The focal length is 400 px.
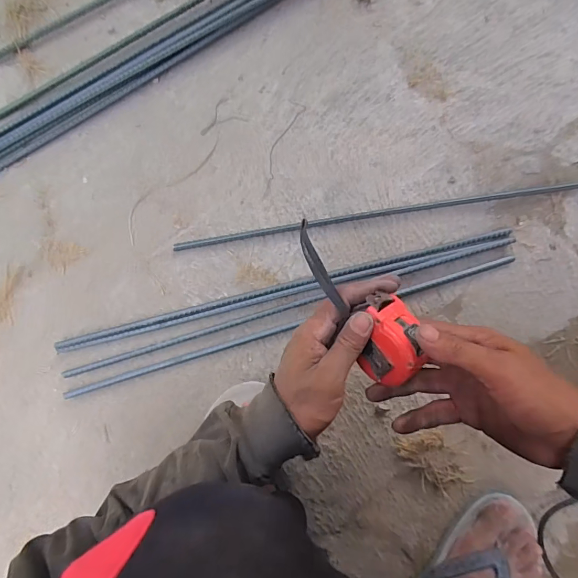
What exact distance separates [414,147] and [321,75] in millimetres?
163

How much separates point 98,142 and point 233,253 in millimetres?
237

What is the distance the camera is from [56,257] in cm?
52.6

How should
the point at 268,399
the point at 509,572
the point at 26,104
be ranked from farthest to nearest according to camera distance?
the point at 26,104 > the point at 509,572 > the point at 268,399

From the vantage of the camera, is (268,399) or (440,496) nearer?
(268,399)

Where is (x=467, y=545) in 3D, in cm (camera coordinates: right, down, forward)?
(21.4, 30.7, 47.7)

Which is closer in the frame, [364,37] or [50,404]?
[50,404]

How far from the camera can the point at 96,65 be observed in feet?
1.793

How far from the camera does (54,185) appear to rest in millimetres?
536

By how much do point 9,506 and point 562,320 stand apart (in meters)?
0.752

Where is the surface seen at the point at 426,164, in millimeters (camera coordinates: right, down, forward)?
(187, -169, 544)

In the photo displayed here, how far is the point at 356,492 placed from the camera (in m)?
0.506

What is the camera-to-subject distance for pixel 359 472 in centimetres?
50.8

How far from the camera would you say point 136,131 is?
1.787 ft

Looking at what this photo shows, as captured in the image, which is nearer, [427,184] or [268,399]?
[268,399]

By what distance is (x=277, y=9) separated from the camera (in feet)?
1.836

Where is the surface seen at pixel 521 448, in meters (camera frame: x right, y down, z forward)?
(0.173, 0.119, 0.297)

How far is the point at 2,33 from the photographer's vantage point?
1.806 feet

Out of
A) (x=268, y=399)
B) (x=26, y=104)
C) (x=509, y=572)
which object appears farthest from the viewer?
(x=26, y=104)

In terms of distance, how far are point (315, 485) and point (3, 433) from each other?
401mm

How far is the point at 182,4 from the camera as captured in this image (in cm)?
56.1

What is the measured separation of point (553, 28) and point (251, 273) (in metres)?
0.541

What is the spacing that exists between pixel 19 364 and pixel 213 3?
1.826 ft
